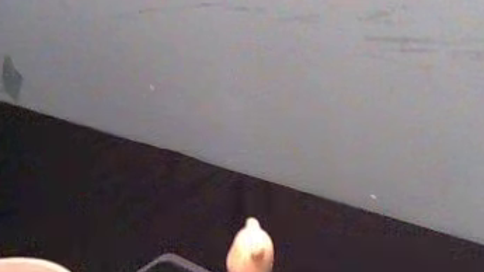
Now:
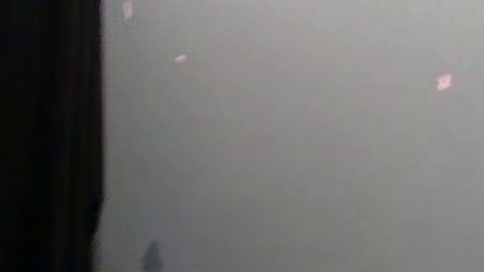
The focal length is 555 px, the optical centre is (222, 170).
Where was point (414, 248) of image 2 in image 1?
out of view
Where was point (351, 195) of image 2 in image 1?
out of view
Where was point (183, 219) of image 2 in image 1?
[23, 23]
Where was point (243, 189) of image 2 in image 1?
out of view
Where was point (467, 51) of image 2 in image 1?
out of view
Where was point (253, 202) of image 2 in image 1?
out of view
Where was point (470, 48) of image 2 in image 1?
out of view
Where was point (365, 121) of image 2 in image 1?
out of view
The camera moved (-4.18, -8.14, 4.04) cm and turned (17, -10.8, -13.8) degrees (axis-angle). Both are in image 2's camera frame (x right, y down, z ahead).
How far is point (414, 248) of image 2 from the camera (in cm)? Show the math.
In image 1: out of view, so can't triangulate
Estimated depth: about 48.9 cm
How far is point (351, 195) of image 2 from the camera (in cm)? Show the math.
In image 1: out of view, so can't triangulate
Estimated depth: about 54.7 cm
